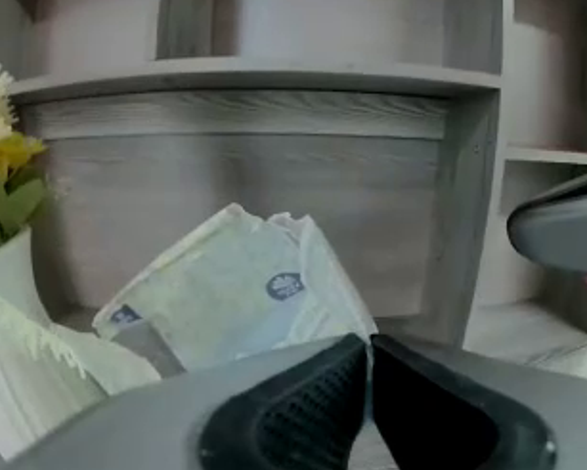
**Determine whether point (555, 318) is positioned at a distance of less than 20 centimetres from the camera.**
no

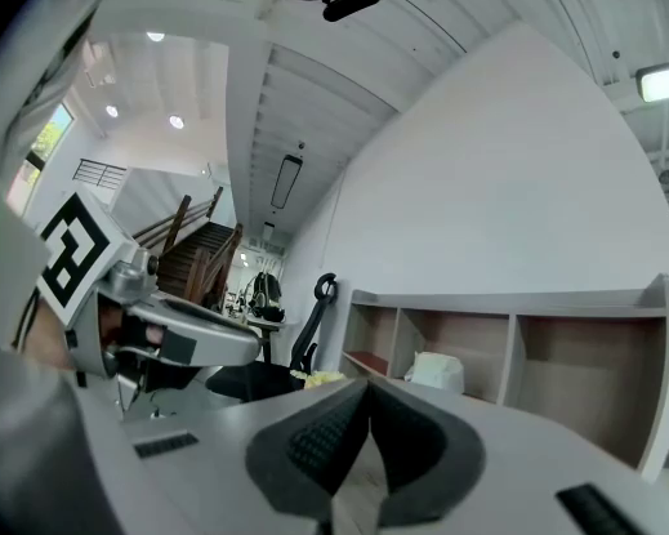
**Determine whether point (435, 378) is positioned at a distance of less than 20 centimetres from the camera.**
no

